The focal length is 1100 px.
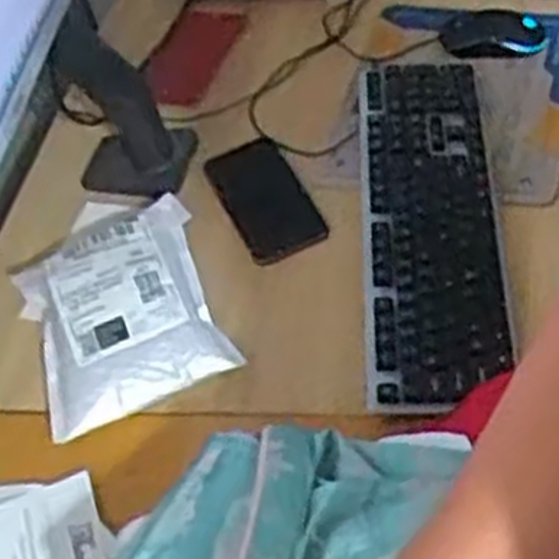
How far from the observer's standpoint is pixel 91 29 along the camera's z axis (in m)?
1.198

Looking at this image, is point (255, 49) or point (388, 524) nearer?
point (388, 524)

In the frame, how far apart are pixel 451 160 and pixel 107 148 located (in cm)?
36.2

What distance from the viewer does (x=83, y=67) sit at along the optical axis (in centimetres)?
117.8

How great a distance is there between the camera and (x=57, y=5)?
929 mm

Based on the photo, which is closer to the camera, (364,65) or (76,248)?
(76,248)

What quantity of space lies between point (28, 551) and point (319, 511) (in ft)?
0.886

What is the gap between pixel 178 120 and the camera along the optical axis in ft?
3.918

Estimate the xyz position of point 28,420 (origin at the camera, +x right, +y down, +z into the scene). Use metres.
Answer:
(-0.212, 0.120, 0.984)

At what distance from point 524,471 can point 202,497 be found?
1.060ft

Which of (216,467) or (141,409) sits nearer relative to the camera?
(216,467)

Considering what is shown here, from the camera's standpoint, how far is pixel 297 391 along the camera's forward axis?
3.095ft

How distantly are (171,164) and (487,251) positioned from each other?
1.162 feet

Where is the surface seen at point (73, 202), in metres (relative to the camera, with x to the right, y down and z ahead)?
(-0.201, -0.077, 1.122)

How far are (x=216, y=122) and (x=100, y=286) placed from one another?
289mm

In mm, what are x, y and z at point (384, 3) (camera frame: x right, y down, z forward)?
(120, -319, 1256)

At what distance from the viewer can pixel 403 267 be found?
955mm

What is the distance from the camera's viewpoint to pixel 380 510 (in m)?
0.702

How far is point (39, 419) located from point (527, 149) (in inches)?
20.12

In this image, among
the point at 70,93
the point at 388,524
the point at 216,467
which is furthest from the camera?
the point at 70,93

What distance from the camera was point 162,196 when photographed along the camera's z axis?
41.32 inches

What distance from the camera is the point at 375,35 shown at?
1229 mm

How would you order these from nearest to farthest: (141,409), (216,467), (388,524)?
1. (388,524)
2. (216,467)
3. (141,409)
